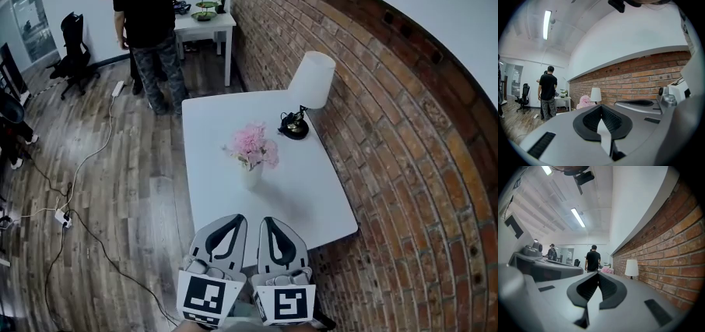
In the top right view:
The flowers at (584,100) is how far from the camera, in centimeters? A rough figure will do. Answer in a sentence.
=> The distance between the lens and the flowers at (584,100) is 25 cm.
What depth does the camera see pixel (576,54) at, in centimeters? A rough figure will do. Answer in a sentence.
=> Measured from the camera, pixel (576,54) is 154 cm away.
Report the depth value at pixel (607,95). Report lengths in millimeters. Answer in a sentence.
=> Pixel (607,95) lies at roughly 678 mm from the camera.
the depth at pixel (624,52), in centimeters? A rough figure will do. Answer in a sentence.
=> The camera sees pixel (624,52) at a depth of 42 cm.
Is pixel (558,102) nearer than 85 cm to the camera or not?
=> Nope.
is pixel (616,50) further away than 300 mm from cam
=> Yep.
